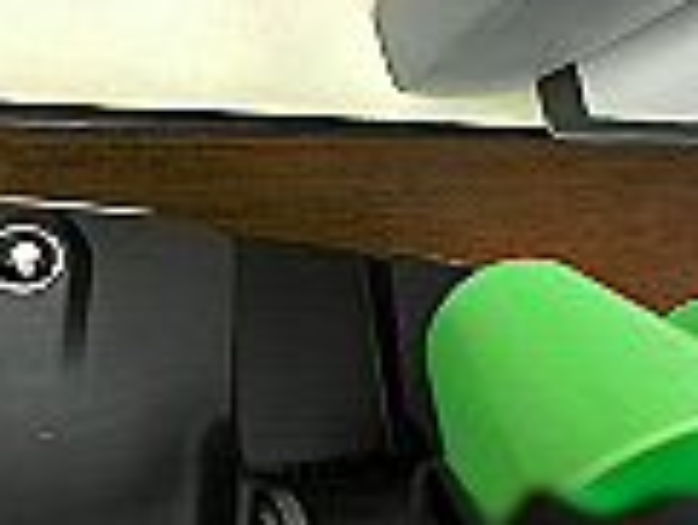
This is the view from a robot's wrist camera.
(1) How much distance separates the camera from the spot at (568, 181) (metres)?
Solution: 1.260 m.
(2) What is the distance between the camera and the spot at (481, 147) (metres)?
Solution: 1.122 m.
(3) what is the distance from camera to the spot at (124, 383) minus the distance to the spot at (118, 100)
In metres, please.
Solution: -0.320 m.
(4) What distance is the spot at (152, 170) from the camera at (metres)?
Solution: 0.801 m.
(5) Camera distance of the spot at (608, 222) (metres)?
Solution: 1.310 m.
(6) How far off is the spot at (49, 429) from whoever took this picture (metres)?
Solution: 0.413 m.
